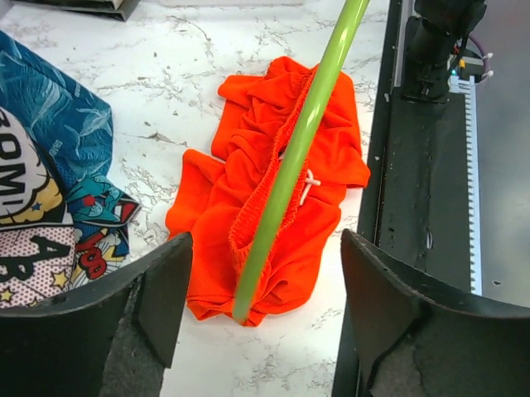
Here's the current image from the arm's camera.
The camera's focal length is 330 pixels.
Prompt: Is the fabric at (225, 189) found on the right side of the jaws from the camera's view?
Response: no

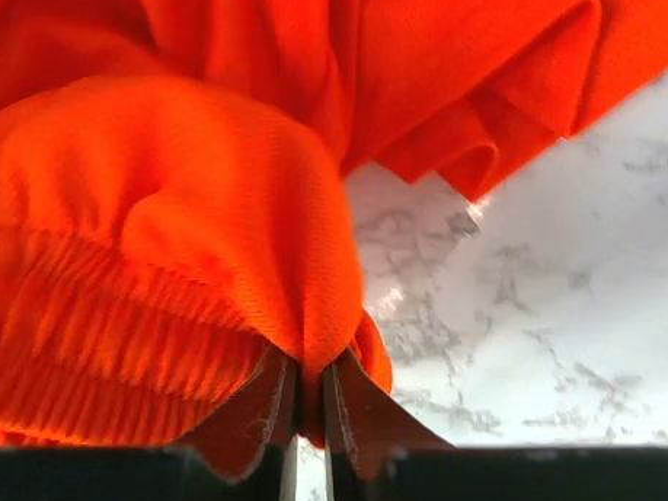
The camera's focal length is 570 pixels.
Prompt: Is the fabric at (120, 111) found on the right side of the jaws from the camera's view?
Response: no

